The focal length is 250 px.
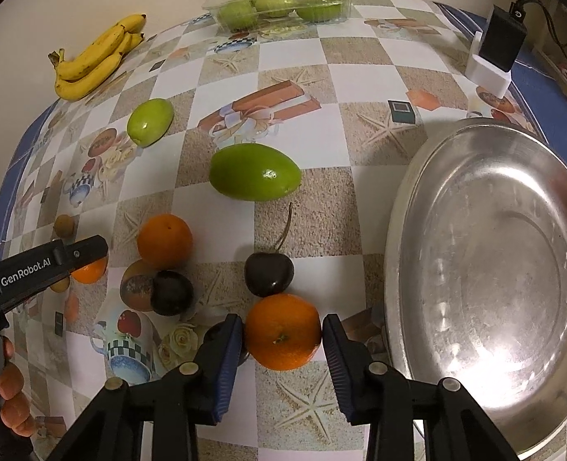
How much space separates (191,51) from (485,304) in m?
0.403

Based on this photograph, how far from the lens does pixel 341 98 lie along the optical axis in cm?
18.5

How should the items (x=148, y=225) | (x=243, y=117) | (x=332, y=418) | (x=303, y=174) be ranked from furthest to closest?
(x=243, y=117), (x=303, y=174), (x=148, y=225), (x=332, y=418)

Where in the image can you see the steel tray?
[500,270]

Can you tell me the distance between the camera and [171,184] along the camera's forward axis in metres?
0.189

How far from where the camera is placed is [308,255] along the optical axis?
0.151 metres

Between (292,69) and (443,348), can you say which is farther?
(292,69)

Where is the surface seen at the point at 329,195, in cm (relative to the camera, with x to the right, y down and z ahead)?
(2.9, -2.3, 16.1)

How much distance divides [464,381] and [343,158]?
17.0cm

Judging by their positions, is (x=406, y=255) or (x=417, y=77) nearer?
(x=406, y=255)

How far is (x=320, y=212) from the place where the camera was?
159 mm

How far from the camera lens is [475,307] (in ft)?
0.396

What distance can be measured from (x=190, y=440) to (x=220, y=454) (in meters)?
0.126

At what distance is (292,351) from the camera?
106 mm

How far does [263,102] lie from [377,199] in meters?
0.126

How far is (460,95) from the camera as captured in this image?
0.172 meters

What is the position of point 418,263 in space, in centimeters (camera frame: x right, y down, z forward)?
(7.7, 1.7, 13.0)

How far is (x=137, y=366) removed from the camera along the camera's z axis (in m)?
0.145
